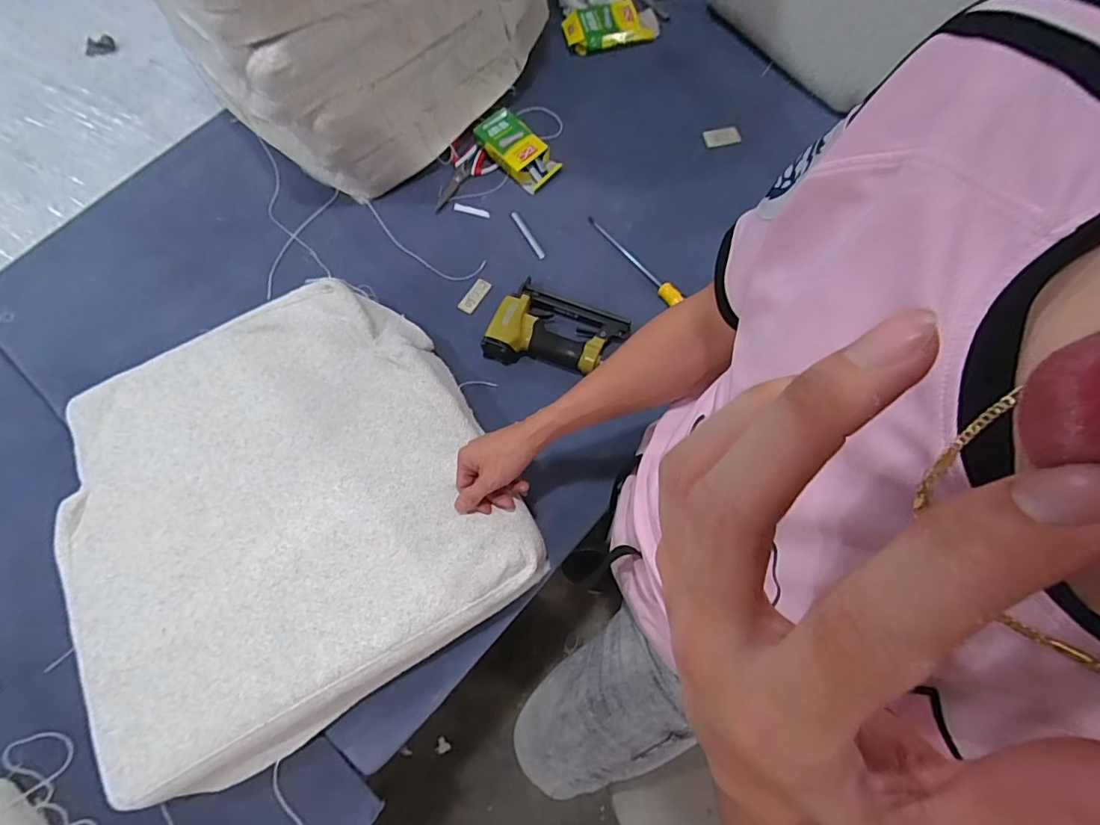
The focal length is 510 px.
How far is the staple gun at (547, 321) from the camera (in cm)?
77.5
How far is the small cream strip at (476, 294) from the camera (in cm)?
82.5
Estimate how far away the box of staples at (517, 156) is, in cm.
86.9
